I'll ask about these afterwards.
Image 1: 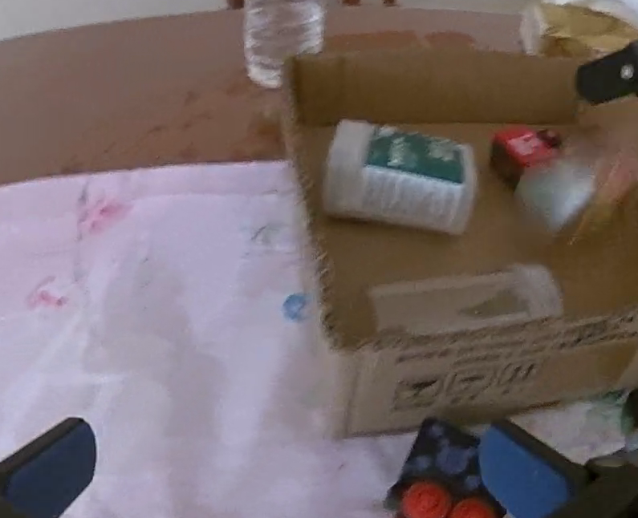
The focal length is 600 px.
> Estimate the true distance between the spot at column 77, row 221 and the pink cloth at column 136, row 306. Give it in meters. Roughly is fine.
0.09
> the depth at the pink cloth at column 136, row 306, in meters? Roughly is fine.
0.32
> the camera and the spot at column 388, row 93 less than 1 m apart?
yes
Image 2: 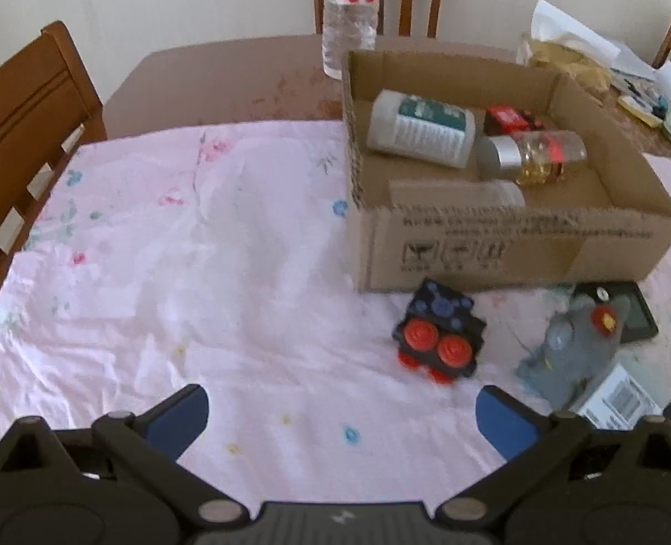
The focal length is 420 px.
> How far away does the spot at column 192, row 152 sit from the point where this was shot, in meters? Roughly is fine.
0.38
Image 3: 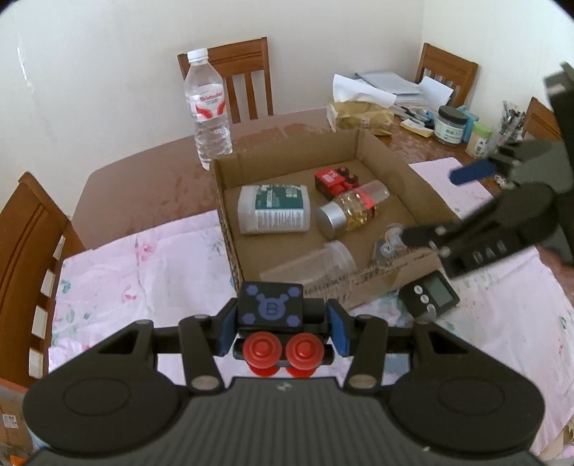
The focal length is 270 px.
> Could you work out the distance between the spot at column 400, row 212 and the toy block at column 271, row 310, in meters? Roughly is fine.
0.29
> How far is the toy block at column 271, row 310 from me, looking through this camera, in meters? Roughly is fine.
0.13
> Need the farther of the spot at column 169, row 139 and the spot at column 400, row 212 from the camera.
spot at column 169, row 139
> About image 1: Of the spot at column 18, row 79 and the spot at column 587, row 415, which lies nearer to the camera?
spot at column 587, row 415
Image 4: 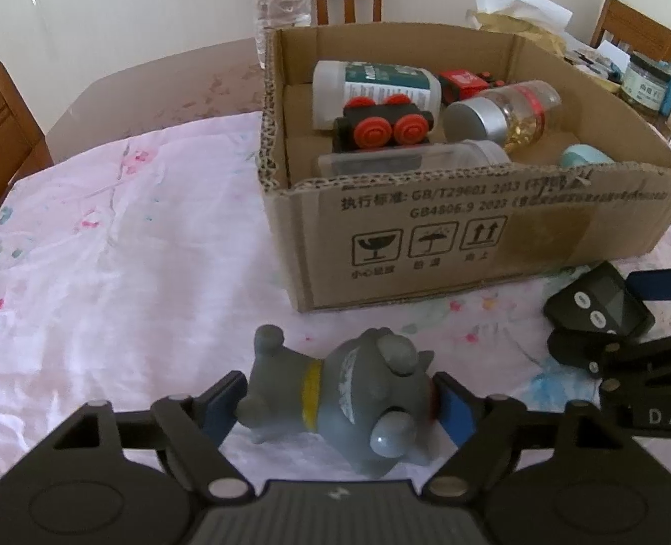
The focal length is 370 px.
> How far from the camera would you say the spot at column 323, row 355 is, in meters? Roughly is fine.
0.17
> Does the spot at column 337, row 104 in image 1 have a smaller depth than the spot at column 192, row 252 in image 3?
no
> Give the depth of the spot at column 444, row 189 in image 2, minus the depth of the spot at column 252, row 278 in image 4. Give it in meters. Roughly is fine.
0.06
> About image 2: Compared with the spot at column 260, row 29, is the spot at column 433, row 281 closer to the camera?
yes
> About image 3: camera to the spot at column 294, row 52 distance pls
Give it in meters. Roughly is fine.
1.03
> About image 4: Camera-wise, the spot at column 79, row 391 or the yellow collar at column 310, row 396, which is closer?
yellow collar at column 310, row 396
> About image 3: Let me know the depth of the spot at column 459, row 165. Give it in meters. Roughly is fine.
0.45
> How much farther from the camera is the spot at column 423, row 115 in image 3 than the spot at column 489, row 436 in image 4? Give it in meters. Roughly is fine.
0.49
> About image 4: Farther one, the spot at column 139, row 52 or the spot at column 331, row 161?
spot at column 139, row 52
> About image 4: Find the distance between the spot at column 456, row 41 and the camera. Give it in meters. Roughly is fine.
0.30
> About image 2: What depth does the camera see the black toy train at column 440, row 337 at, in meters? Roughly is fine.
0.23
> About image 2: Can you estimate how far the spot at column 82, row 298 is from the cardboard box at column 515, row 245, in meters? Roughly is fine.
0.30
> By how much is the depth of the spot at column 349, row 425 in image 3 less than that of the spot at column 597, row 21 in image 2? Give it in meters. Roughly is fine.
1.00
